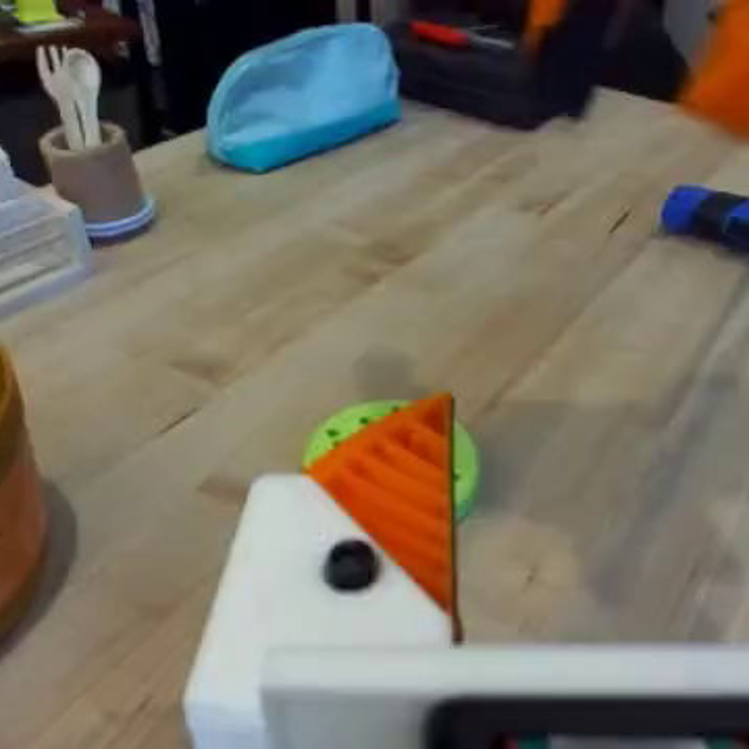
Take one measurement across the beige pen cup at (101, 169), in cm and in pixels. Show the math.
Physical size ≈ 5.8 cm
Edge pixels: (52, 184), (132, 160)
Apparent size = √((132 − 52)² + (184 − 160)²) = 84 px
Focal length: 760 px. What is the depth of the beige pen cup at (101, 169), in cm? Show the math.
Depth = focal length × physical size ÷ apparent size = 760 × 5.8 ÷ 84 = 52.5 cm
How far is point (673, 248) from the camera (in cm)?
61.5
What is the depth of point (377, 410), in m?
0.407
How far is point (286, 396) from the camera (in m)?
0.442
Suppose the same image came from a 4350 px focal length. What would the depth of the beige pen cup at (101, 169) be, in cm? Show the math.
Depth = focal length × physical size ÷ apparent size = 4350 × 5.8 ÷ 84 = 300.4 cm
